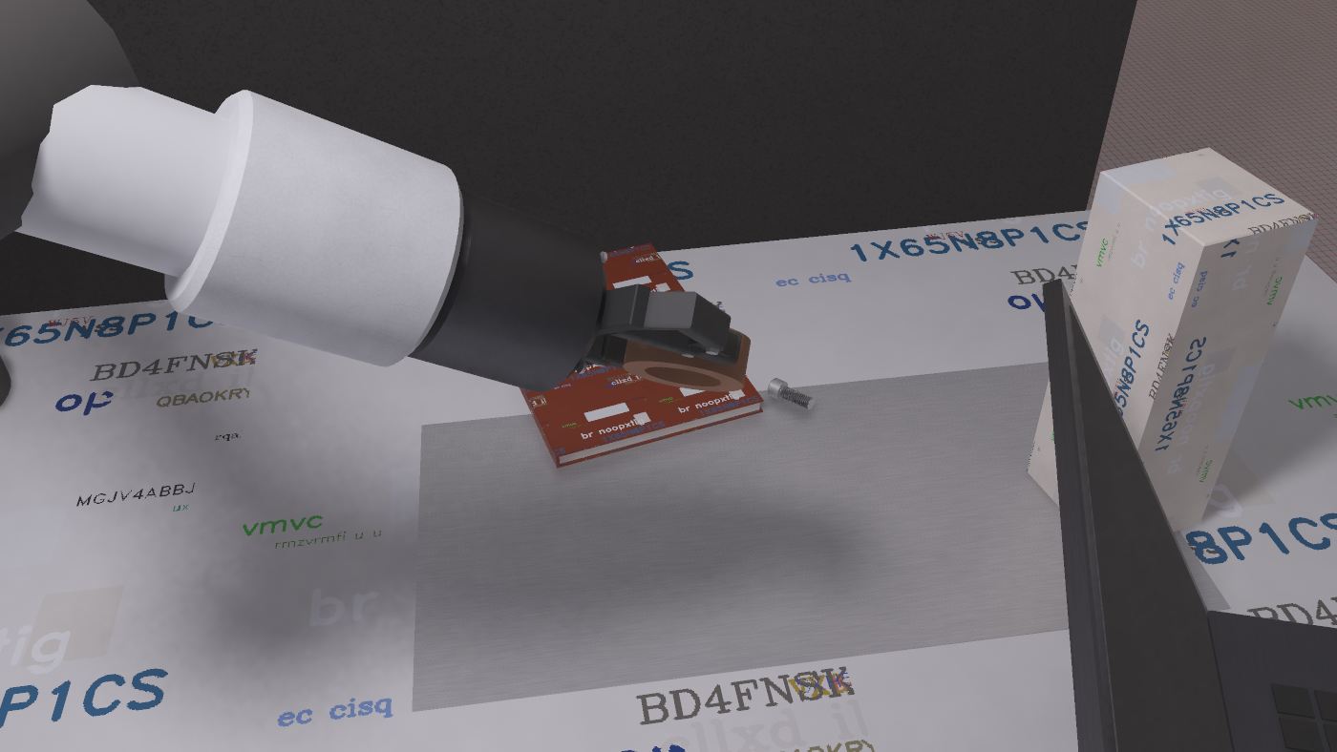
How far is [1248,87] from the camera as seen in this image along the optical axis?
99.17 inches

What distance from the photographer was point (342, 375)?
2.485 ft

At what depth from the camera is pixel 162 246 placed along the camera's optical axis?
1.146ft

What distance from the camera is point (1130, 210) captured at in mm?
542

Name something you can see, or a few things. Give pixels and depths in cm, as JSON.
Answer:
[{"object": "bolt", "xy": [789, 393], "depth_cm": 72.3}]

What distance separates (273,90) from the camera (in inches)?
38.85

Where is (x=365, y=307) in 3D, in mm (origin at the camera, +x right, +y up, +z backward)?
(-97, 22, -371)

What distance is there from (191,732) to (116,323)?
363 millimetres

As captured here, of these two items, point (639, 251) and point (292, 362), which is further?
point (639, 251)

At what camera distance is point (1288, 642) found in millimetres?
567

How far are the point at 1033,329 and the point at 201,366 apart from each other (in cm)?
55.6

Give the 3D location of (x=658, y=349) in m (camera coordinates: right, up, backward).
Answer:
(-0.004, 0.010, -0.455)

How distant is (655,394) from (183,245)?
0.400 m

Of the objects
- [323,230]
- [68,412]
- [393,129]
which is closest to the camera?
[323,230]

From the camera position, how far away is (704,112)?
41.86 inches

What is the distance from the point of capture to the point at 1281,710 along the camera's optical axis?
0.536 m

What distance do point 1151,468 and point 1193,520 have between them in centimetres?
7.1

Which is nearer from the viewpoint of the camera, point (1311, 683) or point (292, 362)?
point (1311, 683)
